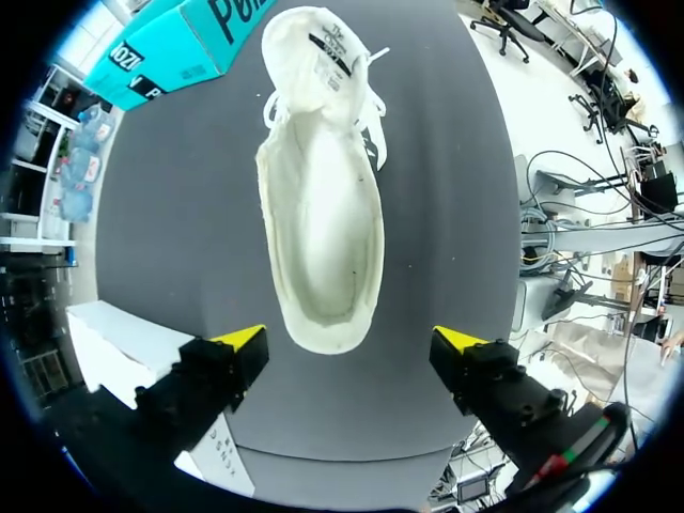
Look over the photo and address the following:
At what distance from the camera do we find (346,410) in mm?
228

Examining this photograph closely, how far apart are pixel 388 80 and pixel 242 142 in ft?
0.659

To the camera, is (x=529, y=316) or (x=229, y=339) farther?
(x=529, y=316)

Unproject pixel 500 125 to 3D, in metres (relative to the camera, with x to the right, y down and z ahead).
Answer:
(0.224, -0.183, 0.233)

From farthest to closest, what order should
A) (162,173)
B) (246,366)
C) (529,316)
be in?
(529,316)
(162,173)
(246,366)

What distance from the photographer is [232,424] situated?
0.223m

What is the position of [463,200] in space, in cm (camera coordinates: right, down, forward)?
(13.4, -5.8, 23.0)

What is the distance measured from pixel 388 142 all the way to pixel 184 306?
31.3 centimetres

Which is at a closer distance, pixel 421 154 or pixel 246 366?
pixel 246 366

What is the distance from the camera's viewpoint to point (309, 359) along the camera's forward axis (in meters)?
0.227

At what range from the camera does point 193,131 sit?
0.221 meters

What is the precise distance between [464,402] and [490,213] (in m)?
0.238

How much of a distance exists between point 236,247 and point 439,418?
34.7cm

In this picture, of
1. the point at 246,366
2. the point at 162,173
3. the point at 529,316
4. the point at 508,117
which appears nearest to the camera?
the point at 246,366

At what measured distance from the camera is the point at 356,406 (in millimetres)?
228

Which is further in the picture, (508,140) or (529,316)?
(529,316)

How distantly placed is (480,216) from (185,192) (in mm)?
361

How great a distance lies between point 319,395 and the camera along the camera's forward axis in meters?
0.227

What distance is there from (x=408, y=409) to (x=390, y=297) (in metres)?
0.161

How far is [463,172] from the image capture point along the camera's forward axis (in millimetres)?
230

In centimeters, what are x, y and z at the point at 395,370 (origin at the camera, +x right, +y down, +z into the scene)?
(5.6, 13.7, 22.9)

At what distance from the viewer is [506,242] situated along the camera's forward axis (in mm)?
232

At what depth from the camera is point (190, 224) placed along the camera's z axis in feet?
0.728
